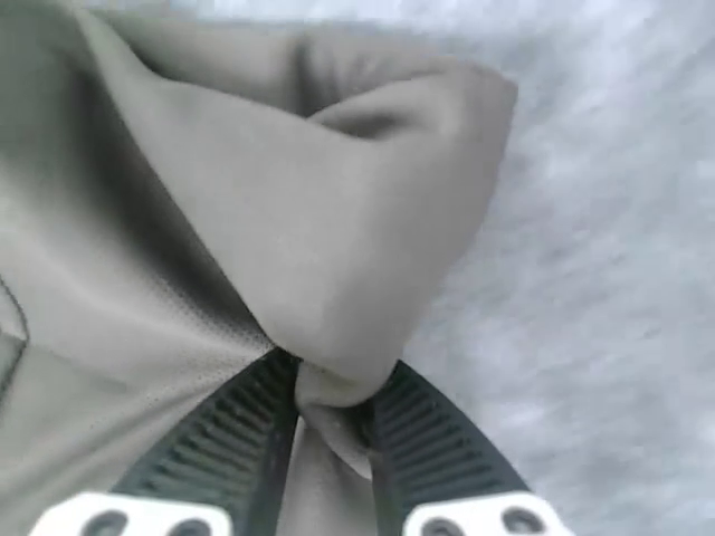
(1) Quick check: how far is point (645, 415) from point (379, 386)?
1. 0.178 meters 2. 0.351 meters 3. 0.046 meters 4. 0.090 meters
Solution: 4.
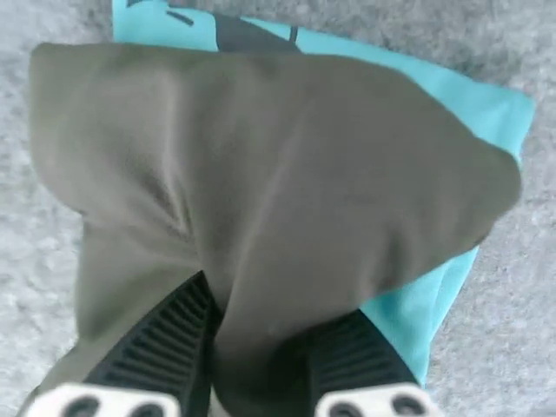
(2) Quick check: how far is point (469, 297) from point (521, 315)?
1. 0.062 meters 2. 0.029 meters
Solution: 2.
